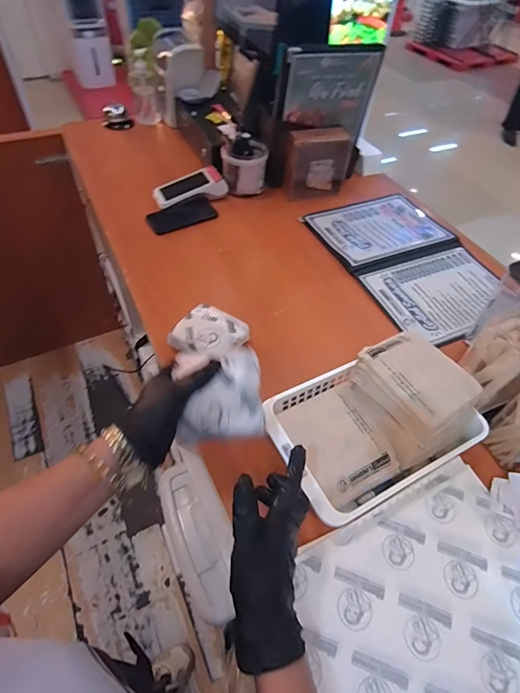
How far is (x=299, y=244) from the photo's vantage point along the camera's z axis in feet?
3.011

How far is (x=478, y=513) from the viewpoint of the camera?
55.9cm

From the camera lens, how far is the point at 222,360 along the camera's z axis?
46.9cm

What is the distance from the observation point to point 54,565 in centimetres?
127.8

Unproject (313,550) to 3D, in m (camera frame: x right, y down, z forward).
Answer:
(0.070, 0.268, 0.515)

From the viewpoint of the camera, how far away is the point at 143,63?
1178 mm

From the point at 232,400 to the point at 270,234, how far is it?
59.4 cm

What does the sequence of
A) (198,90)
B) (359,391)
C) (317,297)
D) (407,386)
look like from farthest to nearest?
(198,90) > (317,297) > (359,391) > (407,386)

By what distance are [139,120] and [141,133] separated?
50 mm

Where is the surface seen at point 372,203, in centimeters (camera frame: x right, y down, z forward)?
(29.9, -38.1, 104.4)

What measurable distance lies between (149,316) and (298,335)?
0.315 metres

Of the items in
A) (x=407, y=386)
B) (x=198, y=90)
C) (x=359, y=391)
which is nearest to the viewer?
(x=407, y=386)

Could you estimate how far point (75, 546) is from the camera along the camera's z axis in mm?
1314

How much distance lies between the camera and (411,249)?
91.6cm

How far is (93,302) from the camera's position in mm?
1716

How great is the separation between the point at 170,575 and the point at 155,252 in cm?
104.2

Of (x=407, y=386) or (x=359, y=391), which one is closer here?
(x=407, y=386)

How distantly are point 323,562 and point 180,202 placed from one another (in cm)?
84.2

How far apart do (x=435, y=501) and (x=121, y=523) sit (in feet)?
3.803

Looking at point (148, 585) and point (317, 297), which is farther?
point (148, 585)

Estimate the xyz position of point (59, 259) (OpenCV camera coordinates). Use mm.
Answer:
(-773, -338, 1516)

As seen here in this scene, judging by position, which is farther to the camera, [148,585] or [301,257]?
[148,585]

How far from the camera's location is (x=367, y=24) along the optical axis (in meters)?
1.672
